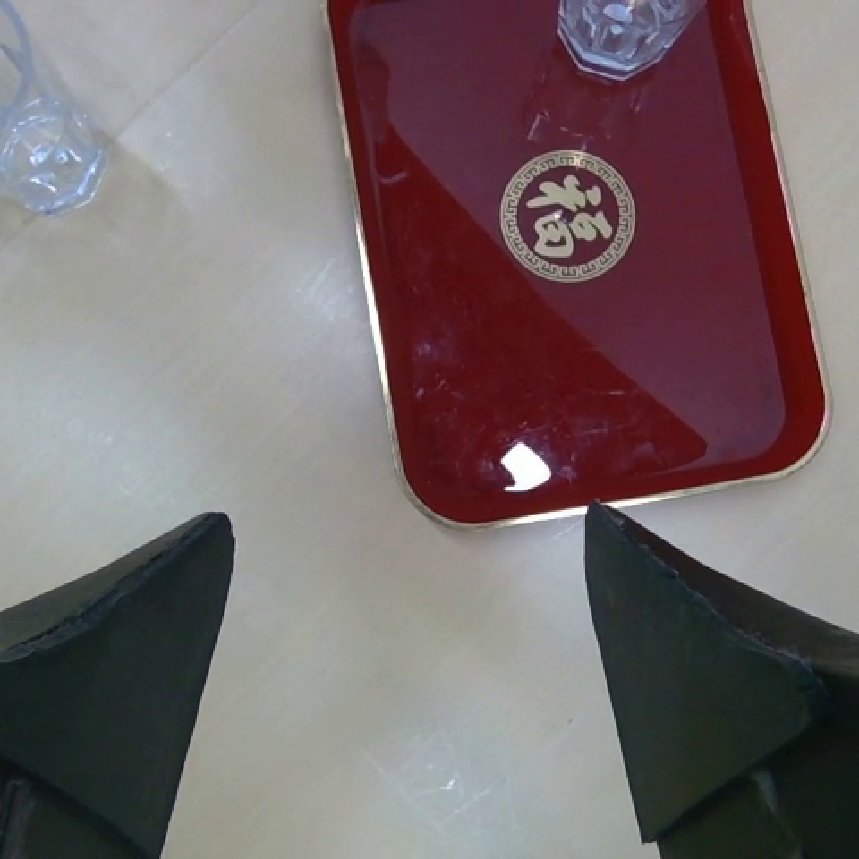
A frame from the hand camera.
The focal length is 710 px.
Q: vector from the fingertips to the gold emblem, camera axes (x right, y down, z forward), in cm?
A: (6.2, -11.4, 14.1)
